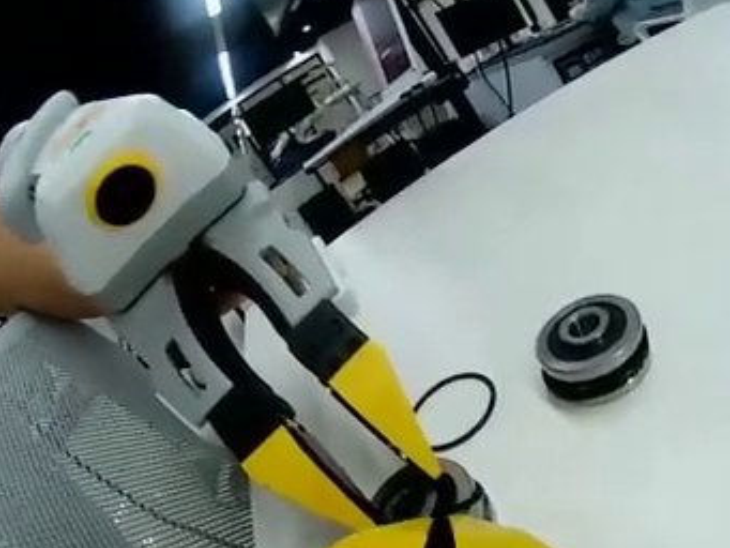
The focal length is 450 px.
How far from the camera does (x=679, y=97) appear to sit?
336 millimetres

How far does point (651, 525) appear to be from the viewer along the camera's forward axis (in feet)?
0.30

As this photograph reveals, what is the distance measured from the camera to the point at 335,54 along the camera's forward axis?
4670 mm

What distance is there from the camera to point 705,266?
15.7cm

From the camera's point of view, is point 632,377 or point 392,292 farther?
point 392,292

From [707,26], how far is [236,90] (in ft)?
16.45

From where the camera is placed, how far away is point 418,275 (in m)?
0.34

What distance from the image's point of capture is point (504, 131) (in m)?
0.59

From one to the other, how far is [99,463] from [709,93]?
541 millimetres

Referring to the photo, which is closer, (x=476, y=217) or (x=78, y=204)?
(x=78, y=204)

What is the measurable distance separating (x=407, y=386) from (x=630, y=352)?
11.9 cm

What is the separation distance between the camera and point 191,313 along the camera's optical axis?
15.8cm

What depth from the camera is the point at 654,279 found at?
0.568 feet

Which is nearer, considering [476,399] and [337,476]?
[337,476]

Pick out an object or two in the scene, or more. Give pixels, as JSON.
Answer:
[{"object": "thin black rubber ring", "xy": [465, 401]}]

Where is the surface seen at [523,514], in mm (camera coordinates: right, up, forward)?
(49, -77, 123)

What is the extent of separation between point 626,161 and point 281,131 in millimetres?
3411

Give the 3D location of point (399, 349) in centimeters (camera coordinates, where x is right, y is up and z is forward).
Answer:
(2.0, -4.4, 26.2)
